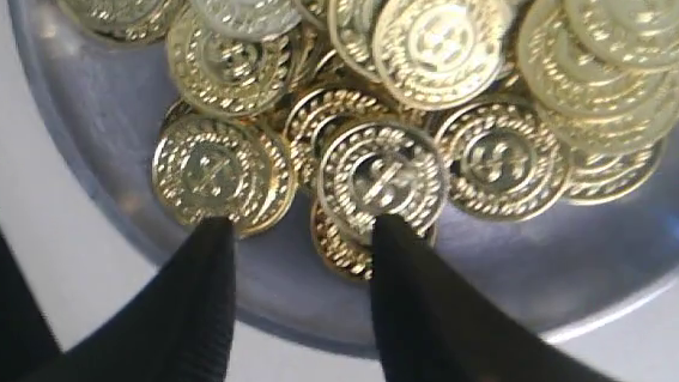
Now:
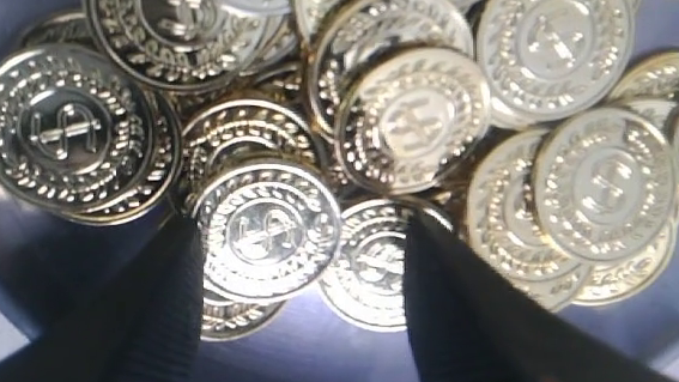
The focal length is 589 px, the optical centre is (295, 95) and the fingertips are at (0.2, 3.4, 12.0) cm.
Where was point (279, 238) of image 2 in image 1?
[394, 181]
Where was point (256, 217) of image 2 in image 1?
[368, 172]
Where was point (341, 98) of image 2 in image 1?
[370, 53]
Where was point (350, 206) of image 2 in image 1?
[438, 130]
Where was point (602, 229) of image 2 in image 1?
[666, 31]
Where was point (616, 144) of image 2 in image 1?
out of view
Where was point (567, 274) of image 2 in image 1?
[659, 88]
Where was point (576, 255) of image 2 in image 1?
[655, 67]
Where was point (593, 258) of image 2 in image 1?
[674, 60]
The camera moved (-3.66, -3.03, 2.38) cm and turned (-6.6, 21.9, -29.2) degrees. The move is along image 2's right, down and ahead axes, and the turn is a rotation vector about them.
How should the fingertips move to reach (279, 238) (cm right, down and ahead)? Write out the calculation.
In image 1: (394, 181)
Lens distortion: small
Corrected for the turn = (394, 181) rotated by (6.6, -21.9, 29.2) degrees = (137, 96)
Shift in x = 137 - 279 = -142 px
Pixels from centre = 137 - 295 = -158 px
Depth = (focal length * move right - pixels from centre * move ahead) / shift = (589 * (-3.66) - (-158) * 2.38) / (-142) = (-2155.74 - (-376.04)) / (-142) = -1779.7 / (-142) = 12.5 cm
Right of the camera = (x - centre x) * depth / focal length = (279 - 295) * 12.5 / 589 = -0.3 cm
Down from the camera = (y - centre y) * depth / focal length = (238 - 95) * 12.5 / 589 = 3.0 cm
From the fingertips = (right, down, depth) - fingertips = (-0.3, 3.0, 12.5) - (0.2, 3.4, 12.0) = (-0.5, -0.4, 0.5) cm
Between the fingers? maybe
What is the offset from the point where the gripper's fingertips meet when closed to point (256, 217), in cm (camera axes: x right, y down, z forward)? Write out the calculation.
In image 1: (368, 172)
Lens distortion: small
Corrected for the turn = (368, 172) rotated by (6.6, -21.9, 29.2) degrees = (118, 76)
Shift in y = 76 - 217 = -141 px
Pixels from centre = 76 - 95 = -19 px
Depth = (focal length * move down - pixels from centre * move ahead) / shift = (589 * (-3.03) - (-19) * 2.38) / (-141) = (-1784.67 - (-45.22)) / (-141) = -1739.45 / (-141) = 12.3 cm
Right of the camera = (x - centre x) * depth / focal length = (256 - 295) * 12.3 / 589 = -0.8 cm
Down from the camera = (y - centre y) * depth / focal length = (217 - 95) * 12.3 / 589 = 2.5 cm
From the fingertips = (right, down, depth) - fingertips = (-0.8, 2.5, 12.3) - (0.2, 3.4, 12.0) = (-1.0, -0.9, 0.3) cm
Between the fingers? maybe
